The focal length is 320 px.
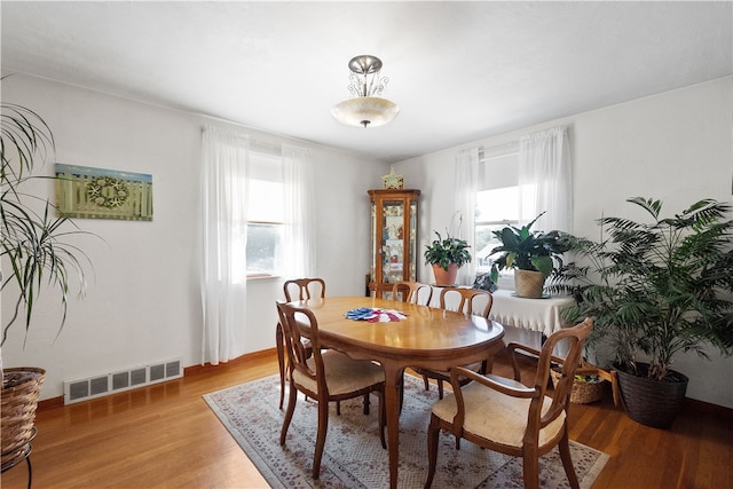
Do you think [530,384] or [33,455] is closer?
[33,455]

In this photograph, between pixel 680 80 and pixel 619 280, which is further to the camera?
pixel 619 280

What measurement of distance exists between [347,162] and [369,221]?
0.90m

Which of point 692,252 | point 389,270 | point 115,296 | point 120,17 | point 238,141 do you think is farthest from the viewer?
point 389,270

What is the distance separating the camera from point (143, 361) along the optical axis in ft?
9.35

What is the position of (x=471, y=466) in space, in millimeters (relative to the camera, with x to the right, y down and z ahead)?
(608, 1289, 1828)

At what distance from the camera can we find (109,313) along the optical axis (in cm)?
269

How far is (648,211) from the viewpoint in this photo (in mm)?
2402

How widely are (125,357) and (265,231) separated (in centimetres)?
174

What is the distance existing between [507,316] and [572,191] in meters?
1.40

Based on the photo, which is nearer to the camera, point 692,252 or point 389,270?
point 692,252

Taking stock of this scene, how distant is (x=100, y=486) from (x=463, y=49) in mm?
3271

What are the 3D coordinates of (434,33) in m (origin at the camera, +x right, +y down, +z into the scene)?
(0.41, -1.25, 1.87)

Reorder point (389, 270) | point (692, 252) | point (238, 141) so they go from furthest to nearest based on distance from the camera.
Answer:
point (389, 270)
point (238, 141)
point (692, 252)

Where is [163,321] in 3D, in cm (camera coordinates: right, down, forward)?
(-191, 72, 296)

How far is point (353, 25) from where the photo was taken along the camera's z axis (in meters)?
1.81

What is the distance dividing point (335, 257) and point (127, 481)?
2.92 metres

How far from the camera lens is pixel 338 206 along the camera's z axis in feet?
14.0

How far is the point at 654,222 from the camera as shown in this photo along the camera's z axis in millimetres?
2645

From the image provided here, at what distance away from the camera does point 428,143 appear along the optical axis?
156 inches

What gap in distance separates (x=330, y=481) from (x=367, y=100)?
216 cm

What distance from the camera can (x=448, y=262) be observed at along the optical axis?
3.51 metres

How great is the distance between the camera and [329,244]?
13.8ft
